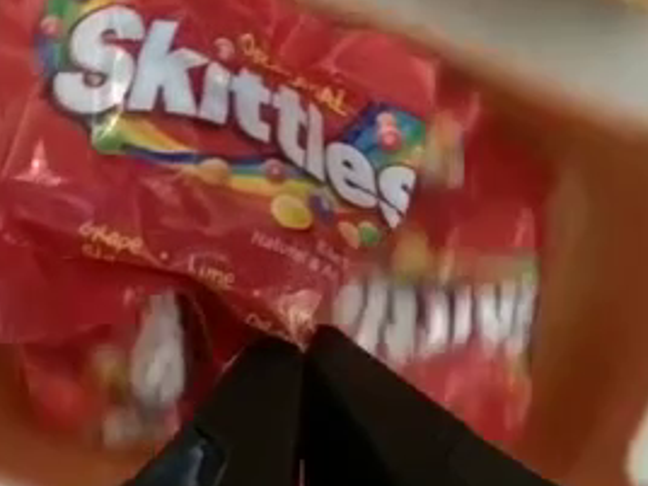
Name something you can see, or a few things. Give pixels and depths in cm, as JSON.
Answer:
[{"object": "red candy packet", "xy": [194, 172], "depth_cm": 10.6}]

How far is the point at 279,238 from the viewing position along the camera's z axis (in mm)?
106

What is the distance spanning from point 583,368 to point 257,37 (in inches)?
4.53

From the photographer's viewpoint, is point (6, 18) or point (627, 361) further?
point (627, 361)

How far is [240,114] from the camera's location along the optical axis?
0.353ft

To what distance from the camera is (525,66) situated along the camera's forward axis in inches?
7.73

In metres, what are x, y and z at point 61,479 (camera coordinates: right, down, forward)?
(-0.043, 0.039, 0.125)

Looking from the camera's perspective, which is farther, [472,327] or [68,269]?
[472,327]

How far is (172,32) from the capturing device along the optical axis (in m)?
0.107

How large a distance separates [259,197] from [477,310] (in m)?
0.057

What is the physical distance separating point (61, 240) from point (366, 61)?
0.051m

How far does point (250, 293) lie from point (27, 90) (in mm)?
42

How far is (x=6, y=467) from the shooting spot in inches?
4.81

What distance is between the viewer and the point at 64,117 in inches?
4.08

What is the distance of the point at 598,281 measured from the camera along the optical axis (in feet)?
0.617

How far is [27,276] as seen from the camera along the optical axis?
4.08 inches

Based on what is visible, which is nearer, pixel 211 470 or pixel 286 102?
pixel 211 470

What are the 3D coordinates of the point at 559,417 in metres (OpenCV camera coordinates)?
(0.051, 0.038, 0.184)
